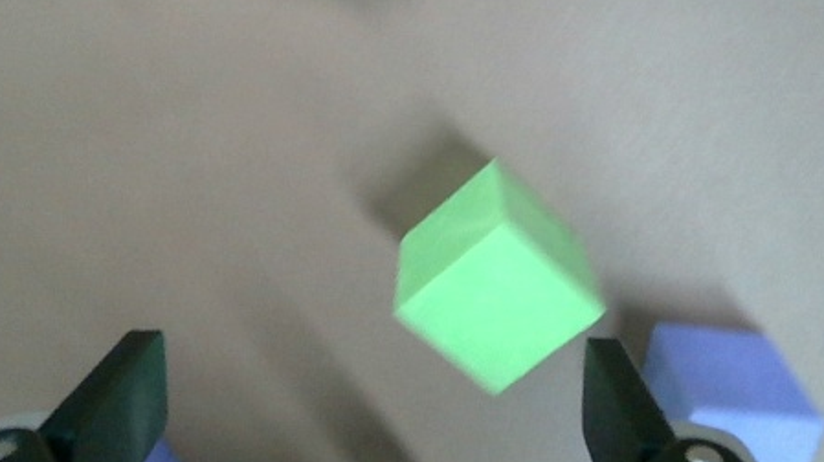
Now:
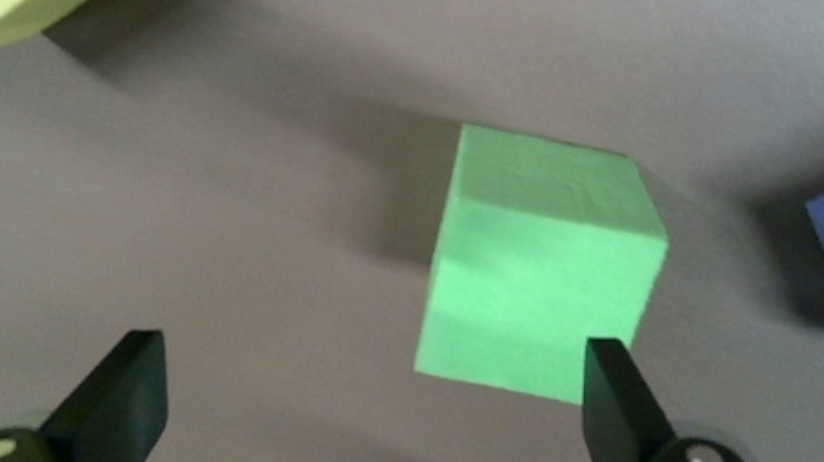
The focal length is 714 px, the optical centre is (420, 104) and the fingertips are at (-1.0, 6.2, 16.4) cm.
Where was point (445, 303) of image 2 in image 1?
[448, 275]
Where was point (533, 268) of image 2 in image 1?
[515, 284]
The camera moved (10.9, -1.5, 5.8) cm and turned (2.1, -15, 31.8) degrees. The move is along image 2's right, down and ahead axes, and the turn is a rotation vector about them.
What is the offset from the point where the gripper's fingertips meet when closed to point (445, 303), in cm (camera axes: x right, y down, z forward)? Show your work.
In image 1: (448, 275)
Lens distortion: small
Without the rotation = (448, 275) rotated by (-2.1, 15, -31.8) degrees = (735, 217)
Parallax in x = 735 - 445 = 290 px
Pixels from centre = 735 - 420 = 315 px
Depth = (focal length * move right - pixels from centre * move ahead) / parallax = (714 * 10.9 - 315 * 5.8) / 290 = (7782.6 - 1827) / 290 = 5955.6 / 290 = 20.5 cm
Right of the camera = (x - centre x) * depth / focal length = (445 - 420) * 20.5 / 714 = 0.7 cm
Down from the camera = (y - centre y) * depth / focal length = (303 - 104) * 20.5 / 714 = 5.7 cm
Offset = (right, down, depth) - fingertips = (0.7, 5.7, 20.5) - (-1.0, 6.2, 16.4) = (1.7, -0.5, 4.1) cm
Is that point where the fingertips would close? no
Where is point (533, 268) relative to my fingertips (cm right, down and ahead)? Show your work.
In image 1: (515, 284)
Lens distortion: small
Without the rotation = (515, 284) rotated by (-2.1, 15, -31.8) degrees = (809, 189)
Parallax in x = 809 - 533 = 276 px
Pixels from centre = 809 - 420 = 389 px
Depth = (focal length * move right - pixels from centre * move ahead) / parallax = (714 * 10.9 - 389 * 5.8) / 276 = (7782.6 - 2256.2) / 276 = 5526.4 / 276 = 20.0 cm
Right of the camera = (x - centre x) * depth / focal length = (533 - 420) * 20.0 / 714 = 3.2 cm
Down from the camera = (y - centre y) * depth / focal length = (268 - 104) * 20.0 / 714 = 4.6 cm
Offset = (right, down, depth) - fingertips = (3.2, 4.6, 20.0) - (-1.0, 6.2, 16.4) = (4.2, -1.6, 3.6) cm
Is that point where the fingertips would close? no
